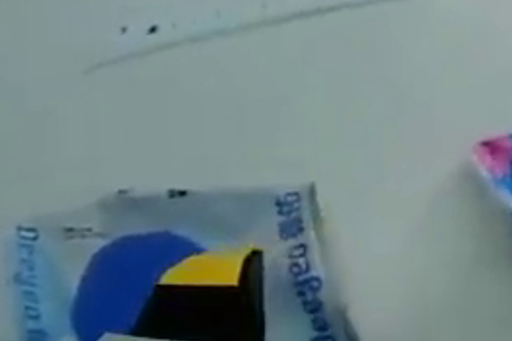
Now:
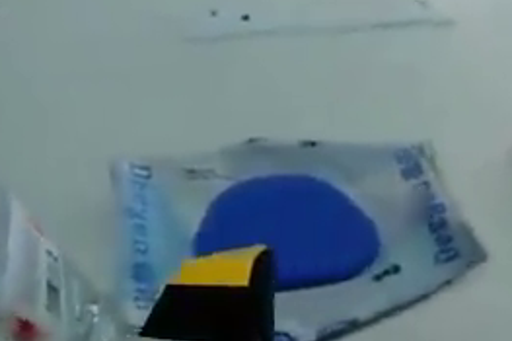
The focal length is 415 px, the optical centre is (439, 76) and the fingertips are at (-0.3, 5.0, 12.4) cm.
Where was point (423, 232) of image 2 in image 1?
[297, 312]
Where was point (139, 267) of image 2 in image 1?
[33, 333]
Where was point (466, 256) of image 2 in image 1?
out of view
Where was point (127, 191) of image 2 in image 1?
[15, 257]
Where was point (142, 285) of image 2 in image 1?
out of view
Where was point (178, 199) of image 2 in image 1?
[60, 261]
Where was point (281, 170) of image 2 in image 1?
[149, 227]
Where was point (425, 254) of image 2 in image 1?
[299, 340]
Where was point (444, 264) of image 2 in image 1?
out of view
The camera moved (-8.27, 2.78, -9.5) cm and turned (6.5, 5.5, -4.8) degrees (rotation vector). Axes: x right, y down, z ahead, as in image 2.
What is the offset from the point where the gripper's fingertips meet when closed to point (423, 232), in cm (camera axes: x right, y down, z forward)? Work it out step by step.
Same point in image 1: (297, 312)
Lens distortion: too large to triangulate
Depth by eye ≈ 24.1 cm
Right of the camera ≈ -1.0 cm
Down from the camera ≈ 9.6 cm
From the fingertips = (right, down, depth) − fingertips = (-1.0, 9.6, 24.1) − (-0.3, 5.0, 12.4) = (-0.7, 4.6, 11.7) cm
Would the fingertips close on that exact spot? no
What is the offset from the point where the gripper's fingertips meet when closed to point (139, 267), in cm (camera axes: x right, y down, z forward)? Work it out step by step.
Same point in image 1: (33, 333)
Lens distortion: too large to triangulate
Depth by eye ≈ 16.1 cm
Right of the camera ≈ -16.2 cm
Down from the camera ≈ 10.3 cm
From the fingertips = (right, down, depth) − fingertips = (-16.2, 10.3, 16.1) − (-0.3, 5.0, 12.4) = (-15.9, 5.3, 3.7) cm
Would the fingertips close on that exact spot? no
